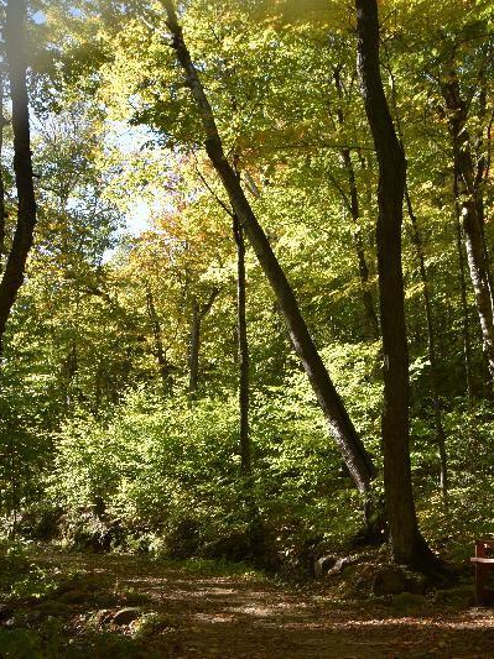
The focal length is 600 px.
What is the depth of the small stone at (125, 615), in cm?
689.1
